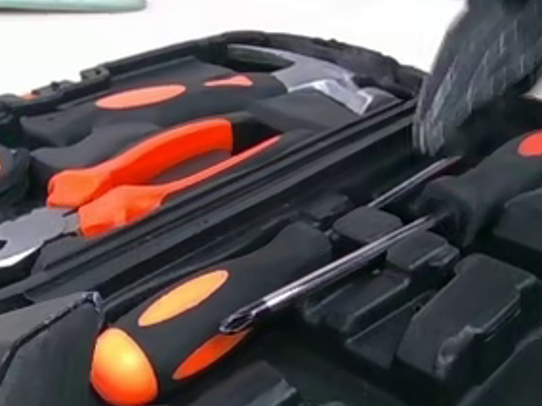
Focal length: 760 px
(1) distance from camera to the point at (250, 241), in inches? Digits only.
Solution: 8.9
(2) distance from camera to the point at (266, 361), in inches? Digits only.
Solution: 7.7
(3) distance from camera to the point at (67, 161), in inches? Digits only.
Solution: 10.6
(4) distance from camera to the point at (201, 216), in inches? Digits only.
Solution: 9.1
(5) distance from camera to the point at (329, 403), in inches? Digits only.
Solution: 7.1
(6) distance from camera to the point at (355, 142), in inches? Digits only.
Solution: 11.1
